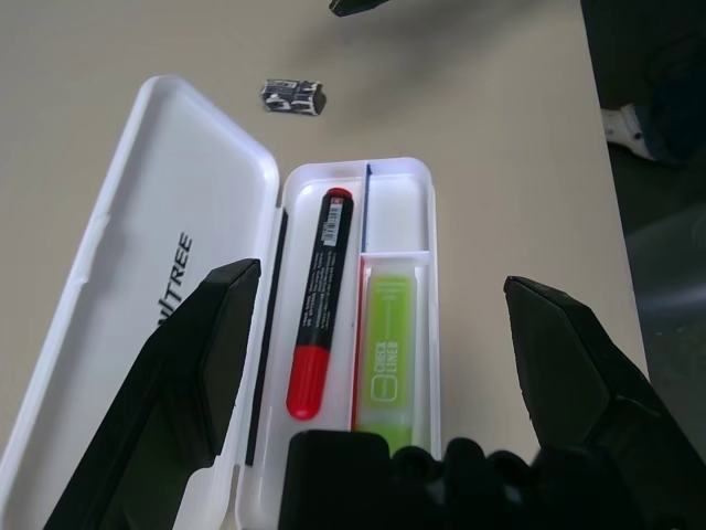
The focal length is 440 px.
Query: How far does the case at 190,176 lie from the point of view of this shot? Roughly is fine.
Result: 0.20 m.
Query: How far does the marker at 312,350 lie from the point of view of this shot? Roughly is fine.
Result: 0.20 m.
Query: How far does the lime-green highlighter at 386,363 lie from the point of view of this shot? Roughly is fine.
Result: 0.20 m.
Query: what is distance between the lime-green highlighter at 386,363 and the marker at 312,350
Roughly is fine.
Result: 0.03 m.
